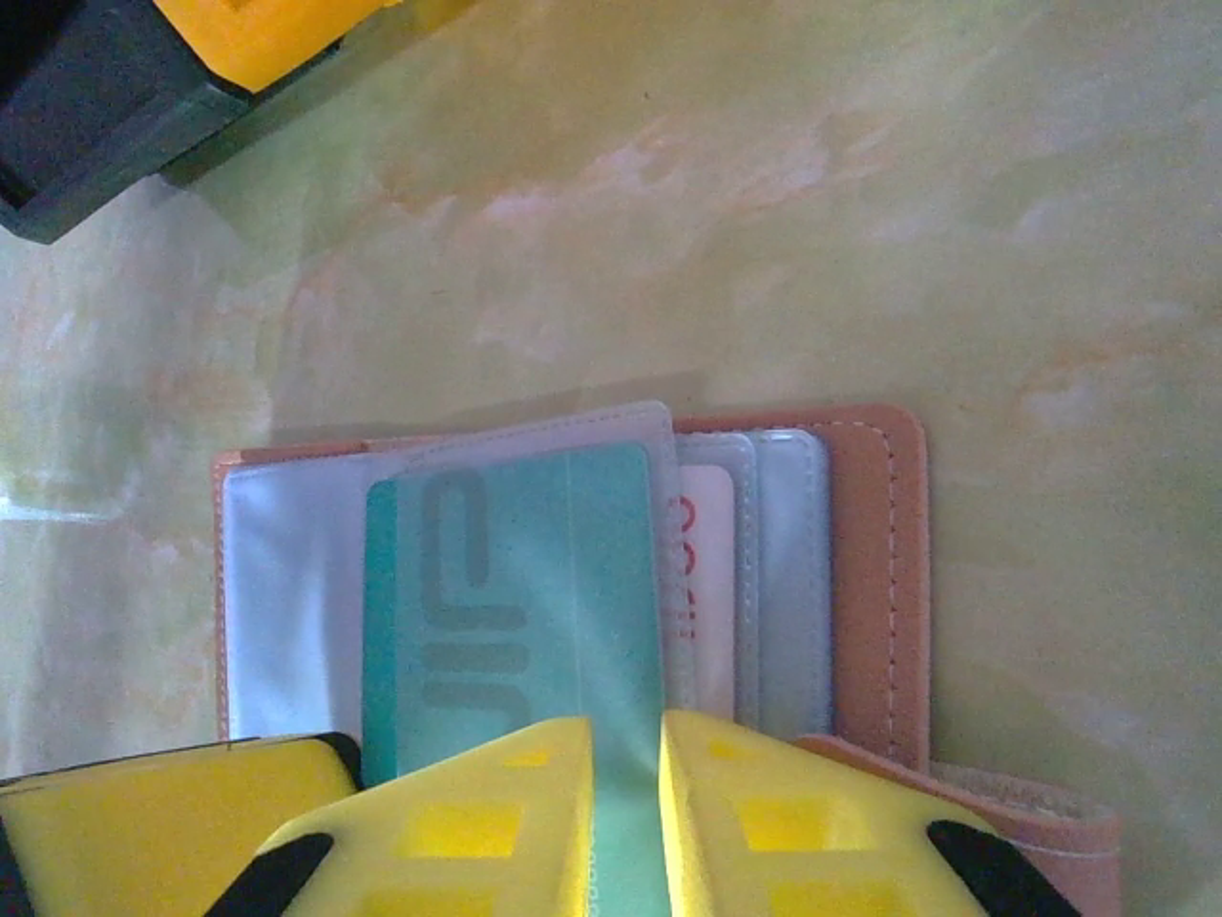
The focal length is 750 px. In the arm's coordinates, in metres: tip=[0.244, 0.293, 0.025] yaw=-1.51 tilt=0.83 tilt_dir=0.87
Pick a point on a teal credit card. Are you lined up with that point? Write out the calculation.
Teal credit card: pixel (516, 593)
Going straight down, the gripper lands at: (644, 745)
Gap right in the image: about -0.021 m
Gap up in the image: about 0.018 m
Image right, in the arm's axes = (cos(yaw), sin(yaw)) = (cos(-1.51), sin(-1.51)) = (0.061, -0.998)
Image up, in the arm's axes = (-sin(yaw), cos(yaw)) = (0.998, 0.061)
Move = gap right * image right + gap up * image up = -0.021 * (0.061, -0.998) + 0.018 * (0.998, 0.061) = (0.017, 0.022) m
New position = tip + move = (0.244, 0.293) + (0.017, 0.022) = (0.261, 0.315) m
Length of the move = sqrt(0.017^2 + 0.022^2) = 0.028 m
Lined up (within 0.02 m)? 0.028 >= 0.02, so no
